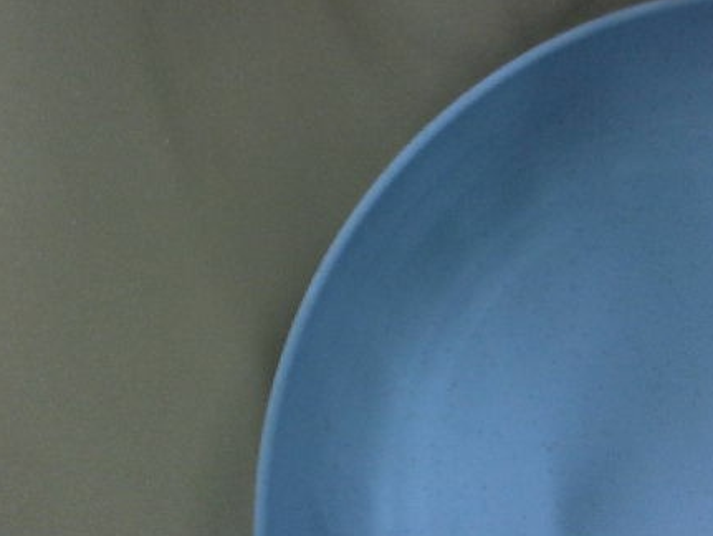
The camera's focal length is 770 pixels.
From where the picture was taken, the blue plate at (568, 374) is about 19 cm away.
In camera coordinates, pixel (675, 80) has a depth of 18 cm.
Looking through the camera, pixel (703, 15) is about 17 cm away.
